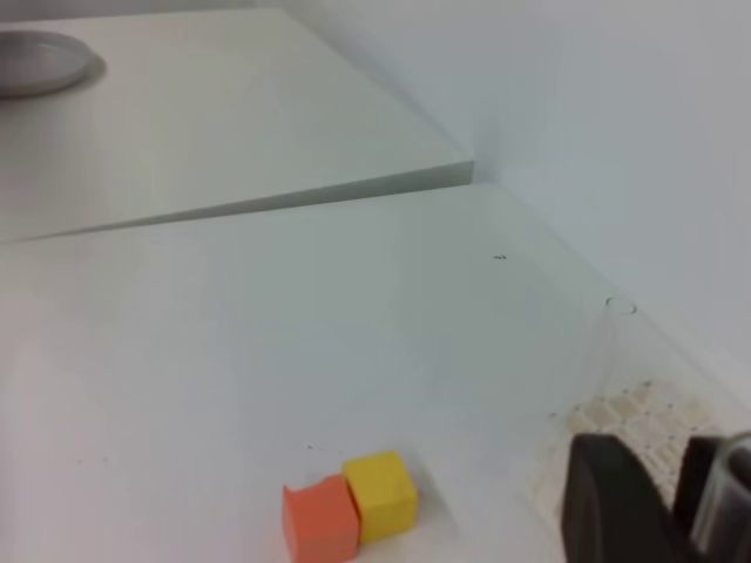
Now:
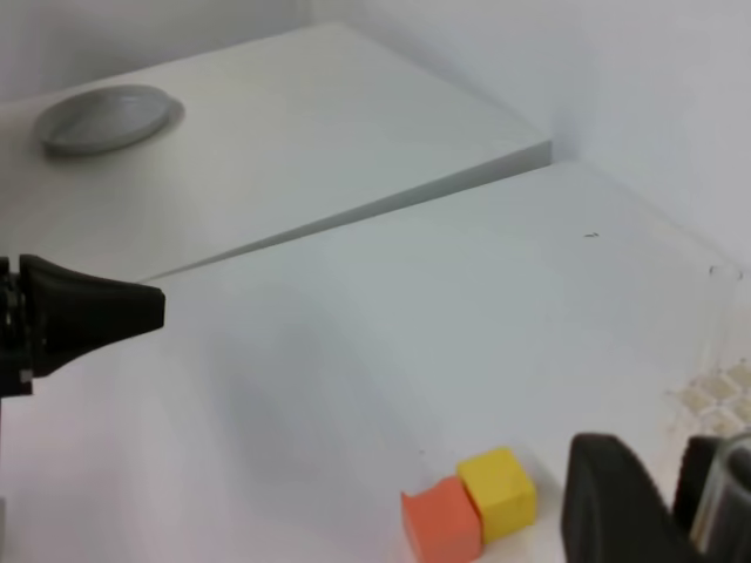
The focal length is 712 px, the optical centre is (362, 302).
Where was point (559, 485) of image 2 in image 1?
[440, 493]
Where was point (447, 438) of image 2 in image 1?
[337, 436]
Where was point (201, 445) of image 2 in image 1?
[77, 417]
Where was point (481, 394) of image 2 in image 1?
[376, 397]
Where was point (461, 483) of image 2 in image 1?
[346, 483]
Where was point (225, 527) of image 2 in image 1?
[93, 505]
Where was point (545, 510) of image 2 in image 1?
[423, 516]
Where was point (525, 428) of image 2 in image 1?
[414, 435]
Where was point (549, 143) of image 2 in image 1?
[472, 163]
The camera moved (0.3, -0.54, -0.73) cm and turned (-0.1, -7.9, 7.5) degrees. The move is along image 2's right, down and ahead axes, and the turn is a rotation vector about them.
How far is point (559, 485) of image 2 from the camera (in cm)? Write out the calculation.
In image 1: (440, 493)
Lens distortion: small
Without the rotation = (440, 493) rotated by (0.1, 7.9, -7.5) degrees = (566, 478)
Disparity in x = 566 - 559 = 7 px, too small to triangulate
Depth by eye ≈ 46.1 cm
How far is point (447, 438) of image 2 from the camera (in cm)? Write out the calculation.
In image 1: (337, 436)
Lens distortion: small
Without the rotation = (337, 436) rotated by (0.1, 7.9, -7.5) degrees = (453, 431)
Disparity in y = 431 - 438 = -7 px, too small to triangulate
Depth by eye ≈ 50.0 cm
